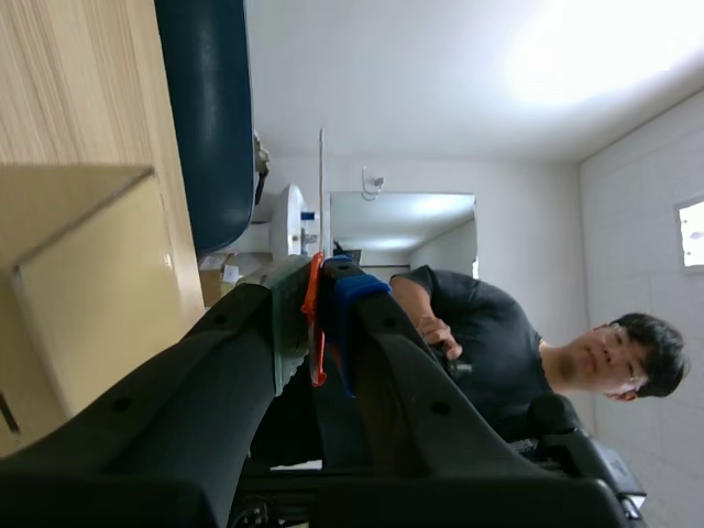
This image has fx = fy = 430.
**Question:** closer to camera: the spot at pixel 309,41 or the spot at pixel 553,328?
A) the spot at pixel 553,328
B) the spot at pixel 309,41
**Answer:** B

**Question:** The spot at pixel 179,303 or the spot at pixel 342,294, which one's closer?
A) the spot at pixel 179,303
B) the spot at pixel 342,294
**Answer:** B

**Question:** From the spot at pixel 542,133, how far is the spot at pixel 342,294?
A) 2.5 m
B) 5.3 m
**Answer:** A

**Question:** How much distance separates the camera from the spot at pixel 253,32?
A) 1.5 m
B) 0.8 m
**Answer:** A

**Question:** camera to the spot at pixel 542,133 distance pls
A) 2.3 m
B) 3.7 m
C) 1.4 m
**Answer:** A

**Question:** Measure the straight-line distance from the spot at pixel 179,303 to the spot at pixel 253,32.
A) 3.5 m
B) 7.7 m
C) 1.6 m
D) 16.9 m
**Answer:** C

